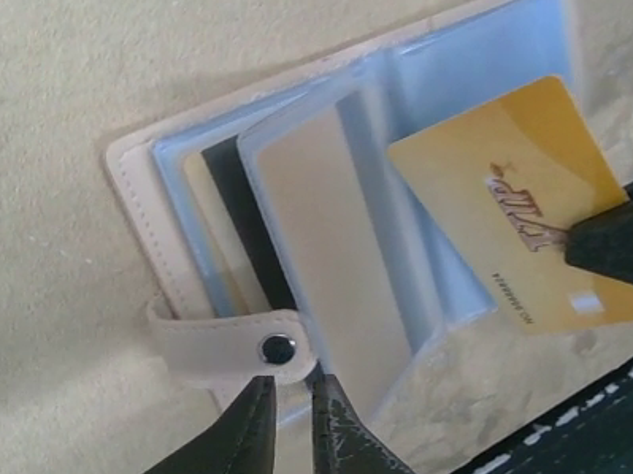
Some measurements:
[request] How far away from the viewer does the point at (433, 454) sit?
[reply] 23.8 cm
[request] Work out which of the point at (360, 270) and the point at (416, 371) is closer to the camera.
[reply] The point at (360, 270)
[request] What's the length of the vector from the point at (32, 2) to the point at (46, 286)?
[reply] 6.9 cm
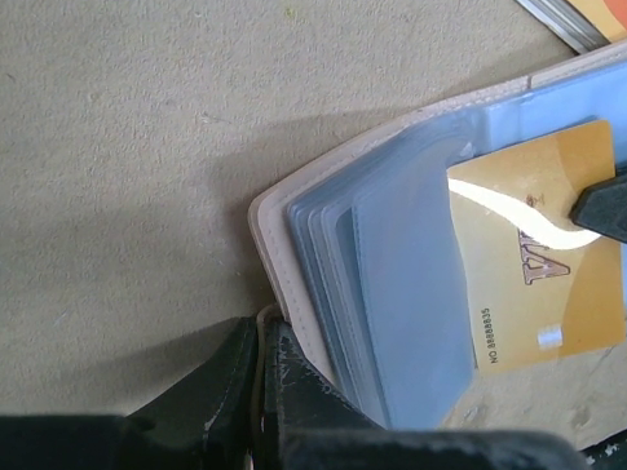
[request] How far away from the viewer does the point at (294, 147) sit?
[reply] 13.9 cm
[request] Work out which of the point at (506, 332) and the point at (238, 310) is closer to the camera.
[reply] The point at (238, 310)
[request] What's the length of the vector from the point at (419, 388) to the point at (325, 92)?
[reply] 10.1 cm
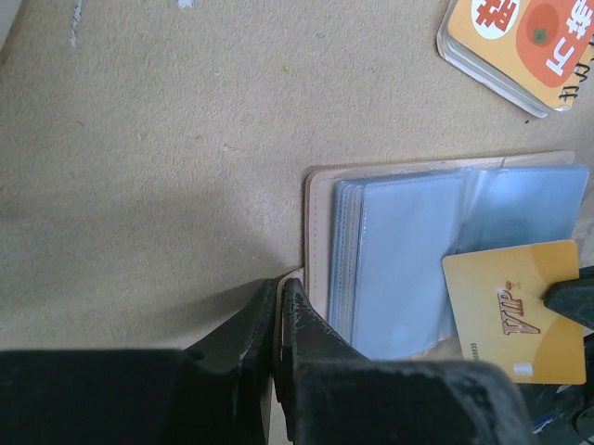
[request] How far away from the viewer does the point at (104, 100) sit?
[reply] 10.6 cm
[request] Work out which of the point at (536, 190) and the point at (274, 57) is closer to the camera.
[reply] The point at (274, 57)
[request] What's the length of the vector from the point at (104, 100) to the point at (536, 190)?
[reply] 19.2 cm
